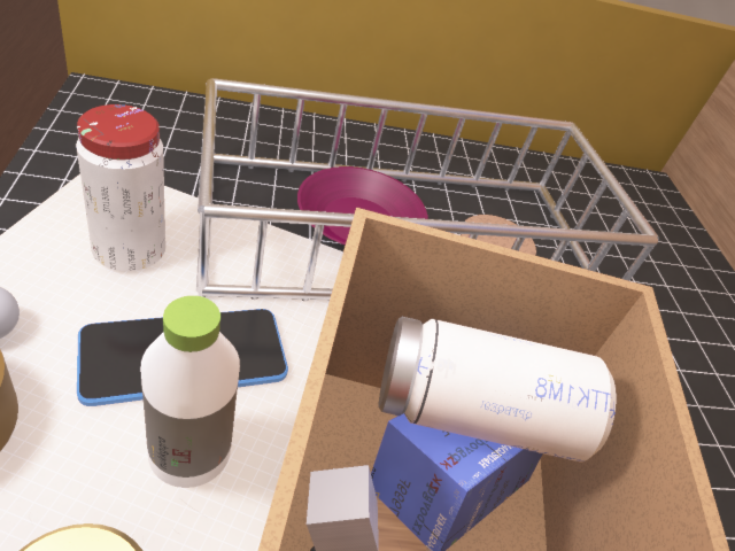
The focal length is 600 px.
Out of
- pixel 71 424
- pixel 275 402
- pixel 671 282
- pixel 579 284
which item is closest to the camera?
pixel 579 284

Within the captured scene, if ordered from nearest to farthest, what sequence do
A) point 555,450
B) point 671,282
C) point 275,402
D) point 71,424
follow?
point 555,450 → point 71,424 → point 275,402 → point 671,282

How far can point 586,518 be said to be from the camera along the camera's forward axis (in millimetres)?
379

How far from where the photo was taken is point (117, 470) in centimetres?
40.2

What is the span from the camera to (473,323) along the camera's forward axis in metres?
0.42

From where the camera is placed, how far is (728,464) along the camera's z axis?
1.698 ft

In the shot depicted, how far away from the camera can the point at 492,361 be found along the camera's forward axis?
0.33 metres

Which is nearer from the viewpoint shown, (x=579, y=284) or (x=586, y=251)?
(x=579, y=284)

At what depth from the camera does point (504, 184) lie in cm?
74.8

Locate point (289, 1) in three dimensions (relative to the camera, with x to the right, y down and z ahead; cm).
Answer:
(-9.2, -32.7, 71.0)

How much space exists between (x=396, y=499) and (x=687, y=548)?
0.16 m

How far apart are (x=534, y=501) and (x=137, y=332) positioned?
13.16 inches

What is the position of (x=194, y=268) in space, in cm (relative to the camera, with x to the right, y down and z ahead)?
(-15.9, -0.7, 54.8)

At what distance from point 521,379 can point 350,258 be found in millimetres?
118

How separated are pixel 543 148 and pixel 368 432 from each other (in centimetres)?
57.3

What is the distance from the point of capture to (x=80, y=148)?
0.45 meters

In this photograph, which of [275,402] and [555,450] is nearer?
[555,450]

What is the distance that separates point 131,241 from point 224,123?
0.922ft

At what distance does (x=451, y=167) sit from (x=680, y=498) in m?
0.54

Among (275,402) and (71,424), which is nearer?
(71,424)

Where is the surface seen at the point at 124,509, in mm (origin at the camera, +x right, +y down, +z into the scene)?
(-157, 151, 385)

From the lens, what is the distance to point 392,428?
0.36 m

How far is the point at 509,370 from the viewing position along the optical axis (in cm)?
33.1
